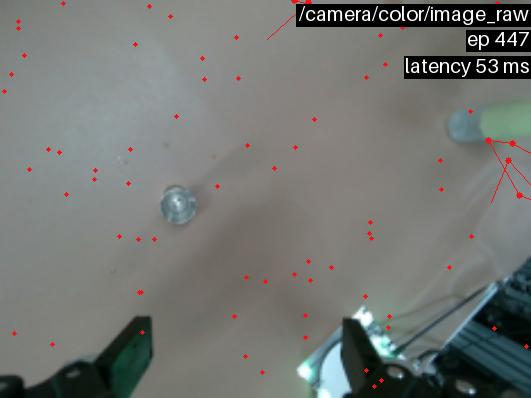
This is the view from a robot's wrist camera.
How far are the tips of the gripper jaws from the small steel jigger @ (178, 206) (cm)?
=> 30.5 cm
